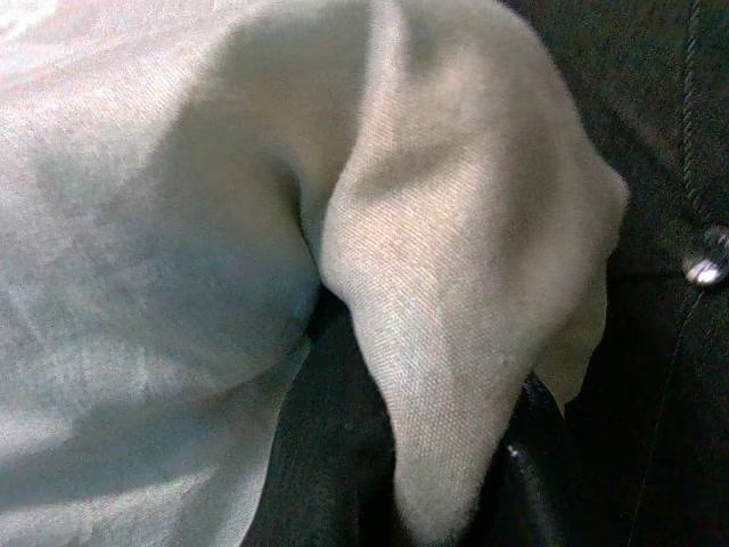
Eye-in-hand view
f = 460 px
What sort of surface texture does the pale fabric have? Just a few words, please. Fine woven texture
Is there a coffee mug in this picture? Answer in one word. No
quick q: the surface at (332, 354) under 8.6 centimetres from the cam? Yes.
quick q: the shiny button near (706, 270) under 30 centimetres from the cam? Yes.
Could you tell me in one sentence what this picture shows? A close-up of pale, folded woven cloth lying against dark fabric that has stitching and a shiny round stud or button.
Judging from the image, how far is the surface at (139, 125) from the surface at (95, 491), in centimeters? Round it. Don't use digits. Seven centimetres.
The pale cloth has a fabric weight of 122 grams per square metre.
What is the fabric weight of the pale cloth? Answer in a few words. 122 grams per square metre
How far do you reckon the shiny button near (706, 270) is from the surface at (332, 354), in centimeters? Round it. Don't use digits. Thirteen centimetres.
